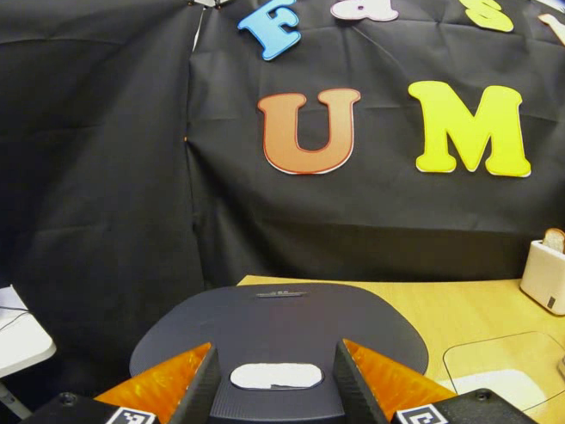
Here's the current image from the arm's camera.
If you stretched a string from the rice cooker at column 278, row 343 straight to pixel column 105, row 263, how long would it be?
A. 54.9 in
B. 30.4 in
C. 98.9 in
D. 178.3 in
B. 30.4 in
Is the rice cooker at column 278, row 343 nearer to the point the photo was taken from than pixel column 113, row 133?
A. Yes
B. No
A. Yes
Of the two, pixel column 167, row 310 and the pale wood table at column 463, row 313, which is closest to the camera?
A. pixel column 167, row 310
B. the pale wood table at column 463, row 313
B. the pale wood table at column 463, row 313
